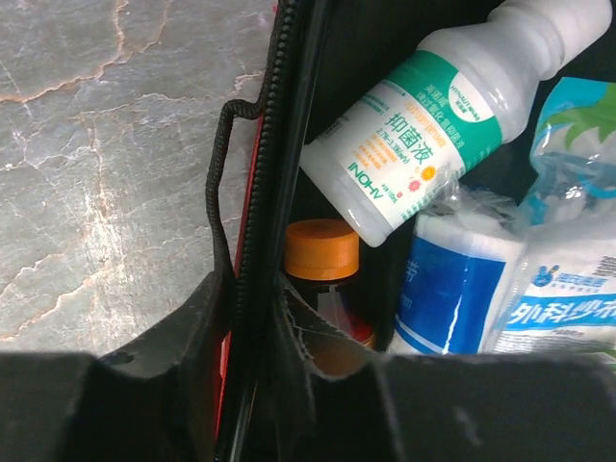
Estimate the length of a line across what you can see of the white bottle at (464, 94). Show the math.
True span ≈ 4.4 cm
Edges: (419, 45), (506, 141)
Apparent span = sqrt((506 - 419)^2 + (141 - 45)^2) = 130 px
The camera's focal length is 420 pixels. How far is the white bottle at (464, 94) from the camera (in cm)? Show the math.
Distance from the camera = focal length * true span / apparent span = 420 * 4.4 / 130 = 14.2 cm
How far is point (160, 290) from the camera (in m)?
0.203
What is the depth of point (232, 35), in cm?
16.8
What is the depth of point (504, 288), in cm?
14.1
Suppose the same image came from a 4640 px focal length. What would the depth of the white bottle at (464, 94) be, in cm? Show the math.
Distance from the camera = focal length * true span / apparent span = 4640 * 4.4 / 130 = 157.0 cm
